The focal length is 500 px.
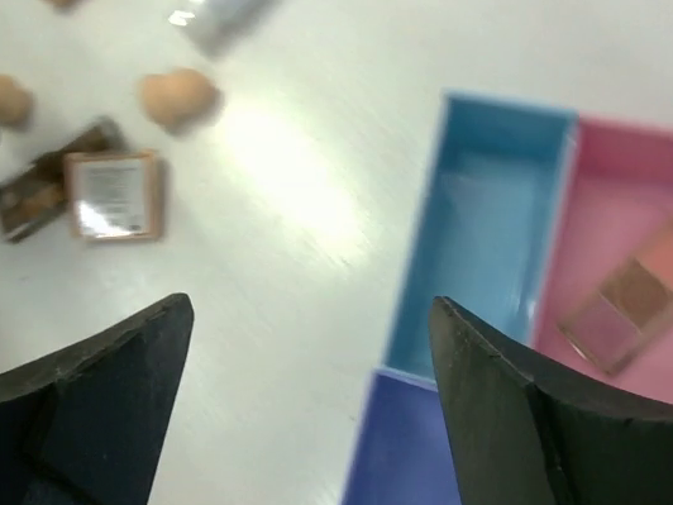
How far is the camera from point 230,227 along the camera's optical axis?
15.03 inches

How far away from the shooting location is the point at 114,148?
404 millimetres

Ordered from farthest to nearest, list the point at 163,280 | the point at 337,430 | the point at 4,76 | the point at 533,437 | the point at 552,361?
the point at 4,76 > the point at 163,280 > the point at 337,430 > the point at 552,361 > the point at 533,437

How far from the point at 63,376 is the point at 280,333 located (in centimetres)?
28.3

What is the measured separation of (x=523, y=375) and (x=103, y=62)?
0.449m

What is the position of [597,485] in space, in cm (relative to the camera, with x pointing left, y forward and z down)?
(-3.1, 5.9, 2.8)

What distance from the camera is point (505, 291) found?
0.336m

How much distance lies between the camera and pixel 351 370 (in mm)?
352

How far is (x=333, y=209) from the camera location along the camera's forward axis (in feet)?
1.210

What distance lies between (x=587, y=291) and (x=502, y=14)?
20.9 centimetres

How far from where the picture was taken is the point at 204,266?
1.252 ft

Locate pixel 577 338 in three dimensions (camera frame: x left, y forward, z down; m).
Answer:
(-0.156, 0.323, 0.056)

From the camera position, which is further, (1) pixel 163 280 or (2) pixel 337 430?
(1) pixel 163 280

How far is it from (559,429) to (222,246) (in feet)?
1.103

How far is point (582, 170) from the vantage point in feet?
1.104

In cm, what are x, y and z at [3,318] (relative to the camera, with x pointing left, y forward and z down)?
(28.0, 40.9, 5.5)

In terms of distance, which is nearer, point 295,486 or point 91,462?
point 91,462

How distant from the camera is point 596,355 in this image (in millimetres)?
320

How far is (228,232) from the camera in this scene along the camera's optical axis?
38.2 cm

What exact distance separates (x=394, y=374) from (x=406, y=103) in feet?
0.662

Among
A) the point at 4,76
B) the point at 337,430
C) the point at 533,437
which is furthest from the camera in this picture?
the point at 4,76

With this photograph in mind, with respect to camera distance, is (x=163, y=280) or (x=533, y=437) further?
(x=163, y=280)

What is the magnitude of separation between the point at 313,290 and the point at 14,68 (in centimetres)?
34.5
